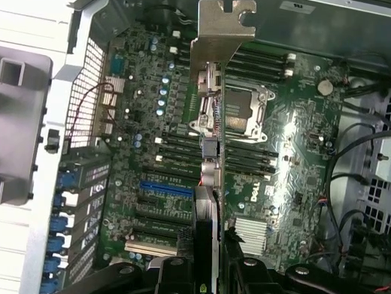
The point at (x=241, y=140) has a depth from the camera of three hundred eighty-five millimetres.
The distance between the lens and the point at (x=118, y=283) is ninety-eight millimetres.
Measured from the camera, the point at (x=144, y=65) is three hundred eighty-one millimetres away.
The camera is separated from the point at (x=163, y=83) by three hundred eighty-one millimetres.
Along the camera's viewing axis, the point at (x=19, y=77) is three hundred seventy-three millimetres out.
